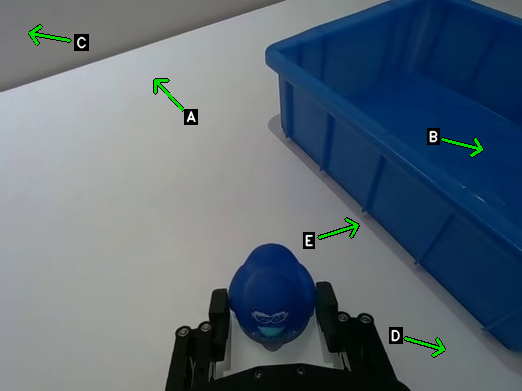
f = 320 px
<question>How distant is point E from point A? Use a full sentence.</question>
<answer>From point A to point E it is 0.253 m.</answer>
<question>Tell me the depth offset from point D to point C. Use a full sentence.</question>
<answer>Taking point D as the reference, point C is farther away by 0.160 m.</answer>
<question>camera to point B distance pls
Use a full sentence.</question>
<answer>Point B has a depth from the camera of 0.247 m.</answer>
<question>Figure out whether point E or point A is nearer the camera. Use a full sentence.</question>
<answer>Of point A and point E, nearest the camera position is point E.</answer>
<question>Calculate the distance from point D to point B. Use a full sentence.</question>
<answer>Point B lies at a distance from point D of about 0.159 m.</answer>
